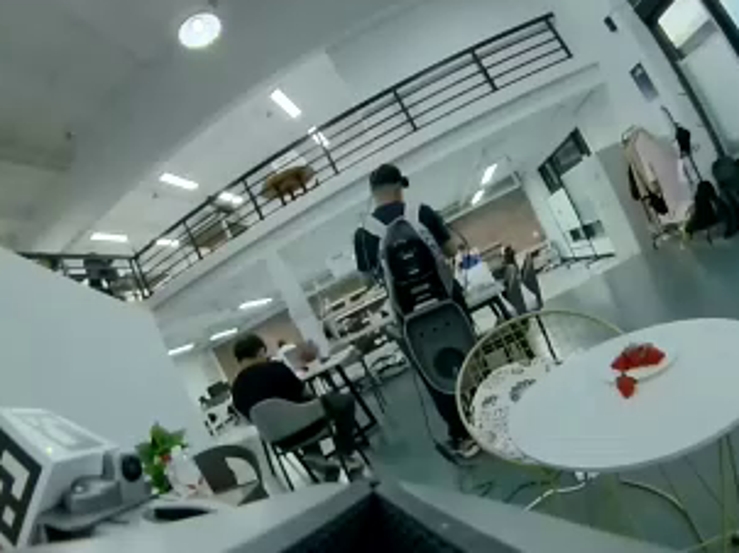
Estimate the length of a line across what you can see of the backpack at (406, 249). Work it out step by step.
Real size ≈ 43.3 cm
Edges: (396, 220), (426, 303)
Size in pixels = √((426 − 396)² + (303 − 220)²) = 88 px
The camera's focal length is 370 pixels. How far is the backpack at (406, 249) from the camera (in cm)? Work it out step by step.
Depth = focal length × real size / size in pixels = 370 × 43.3 / 88 = 182.1 cm
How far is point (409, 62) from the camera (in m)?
4.910
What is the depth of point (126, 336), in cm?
325.2
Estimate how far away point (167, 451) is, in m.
1.059
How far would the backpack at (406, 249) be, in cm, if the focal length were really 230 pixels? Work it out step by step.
Depth = focal length × real size / size in pixels = 230 × 43.3 / 88 = 113.2 cm
